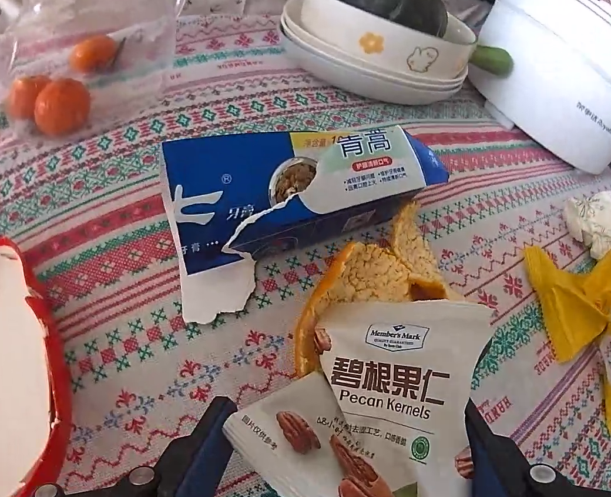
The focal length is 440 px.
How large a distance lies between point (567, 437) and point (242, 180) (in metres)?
0.211

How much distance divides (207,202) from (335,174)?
53 mm

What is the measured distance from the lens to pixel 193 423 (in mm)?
120

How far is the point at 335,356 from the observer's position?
0.098 meters

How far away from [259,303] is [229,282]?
0.016 metres

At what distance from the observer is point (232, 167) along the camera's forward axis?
14.2 cm

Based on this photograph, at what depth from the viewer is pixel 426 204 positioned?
21.8cm

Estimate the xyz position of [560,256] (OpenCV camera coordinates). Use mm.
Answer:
(189, -2, 223)

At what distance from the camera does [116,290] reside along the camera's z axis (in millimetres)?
145

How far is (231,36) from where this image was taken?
1.019ft

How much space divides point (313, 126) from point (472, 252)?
0.133 metres

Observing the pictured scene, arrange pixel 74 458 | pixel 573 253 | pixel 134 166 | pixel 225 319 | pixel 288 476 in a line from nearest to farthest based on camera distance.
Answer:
1. pixel 288 476
2. pixel 74 458
3. pixel 225 319
4. pixel 134 166
5. pixel 573 253

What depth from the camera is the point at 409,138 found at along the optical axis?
16.9cm

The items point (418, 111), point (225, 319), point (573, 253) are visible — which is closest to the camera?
point (225, 319)

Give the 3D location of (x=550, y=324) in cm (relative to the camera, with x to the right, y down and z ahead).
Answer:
(14.3, 4.0, 17.4)

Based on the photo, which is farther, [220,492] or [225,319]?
[225,319]

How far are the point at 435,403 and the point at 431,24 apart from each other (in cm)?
25.7

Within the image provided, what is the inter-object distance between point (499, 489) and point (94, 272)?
0.563 ft

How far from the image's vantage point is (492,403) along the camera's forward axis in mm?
146

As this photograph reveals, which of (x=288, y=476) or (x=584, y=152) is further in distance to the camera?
(x=584, y=152)

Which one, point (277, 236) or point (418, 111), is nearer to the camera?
point (277, 236)

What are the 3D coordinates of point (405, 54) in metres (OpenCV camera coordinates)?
(0.066, -0.142, 0.226)

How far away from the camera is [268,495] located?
0.353 ft
